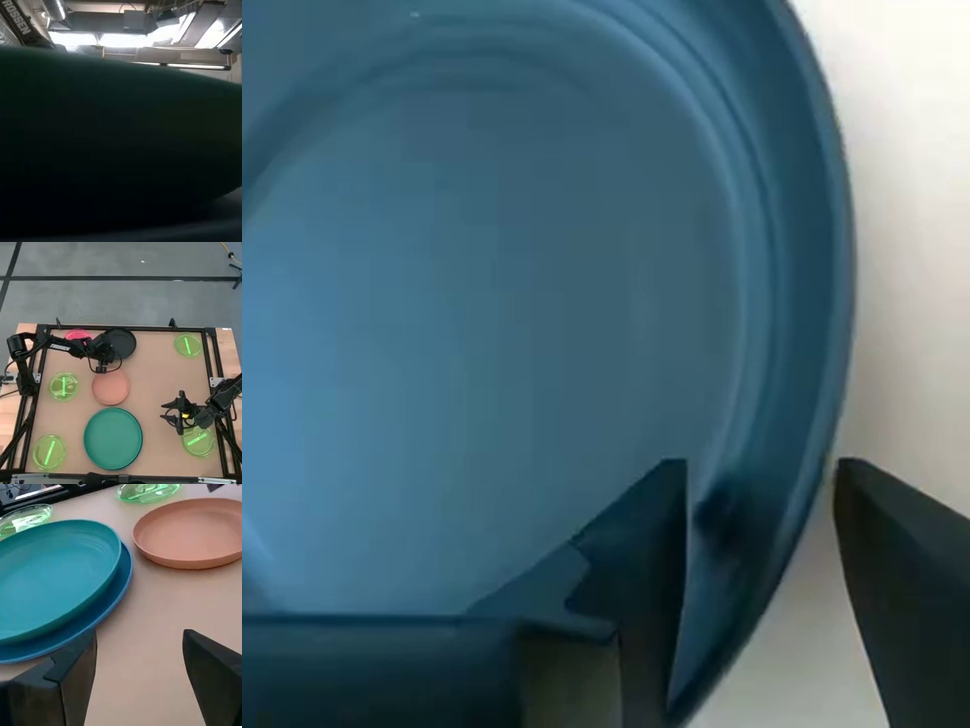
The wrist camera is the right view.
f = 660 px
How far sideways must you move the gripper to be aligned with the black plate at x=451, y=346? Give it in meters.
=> Left by 0.065 m
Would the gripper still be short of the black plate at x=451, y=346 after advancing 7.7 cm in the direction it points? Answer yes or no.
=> No
